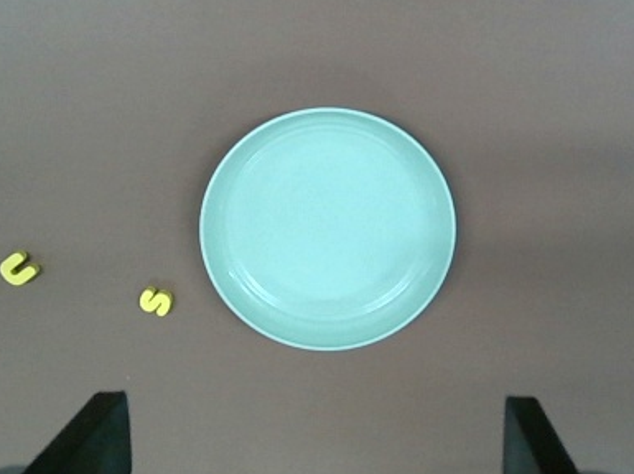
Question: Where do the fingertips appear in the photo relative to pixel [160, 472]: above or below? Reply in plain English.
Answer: The fingertips appear above pixel [160, 472] in the photo.

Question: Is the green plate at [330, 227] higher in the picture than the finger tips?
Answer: Yes.

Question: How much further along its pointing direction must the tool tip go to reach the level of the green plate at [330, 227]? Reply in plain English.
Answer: 352 millimeters in the pointing direction.

